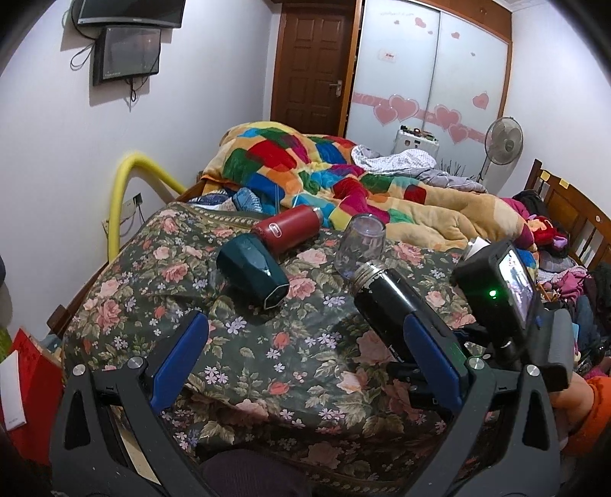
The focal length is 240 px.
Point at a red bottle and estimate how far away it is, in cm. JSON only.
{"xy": [283, 232], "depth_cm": 34.9}
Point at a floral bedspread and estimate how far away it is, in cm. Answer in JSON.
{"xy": [293, 382], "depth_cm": 22.5}
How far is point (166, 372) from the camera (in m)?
0.07
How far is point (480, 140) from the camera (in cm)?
160.0
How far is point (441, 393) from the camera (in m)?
0.06
